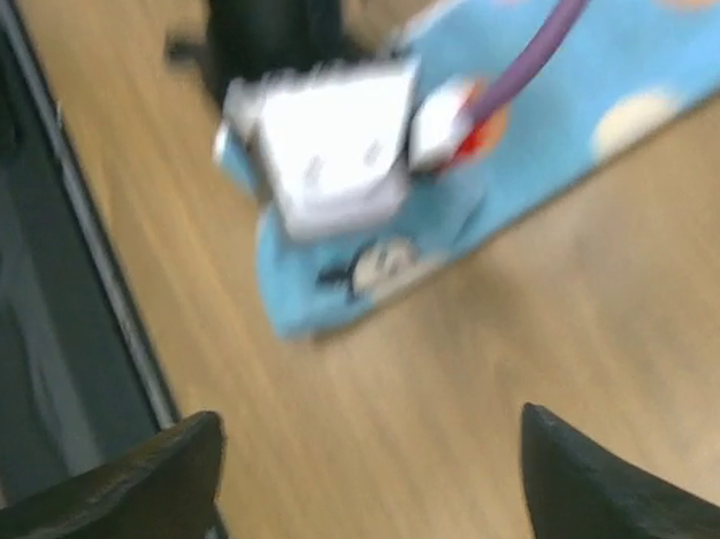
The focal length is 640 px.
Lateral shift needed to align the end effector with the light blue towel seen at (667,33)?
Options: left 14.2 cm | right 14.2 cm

right 14.2 cm

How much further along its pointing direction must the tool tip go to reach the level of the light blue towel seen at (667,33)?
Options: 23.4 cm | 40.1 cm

23.4 cm

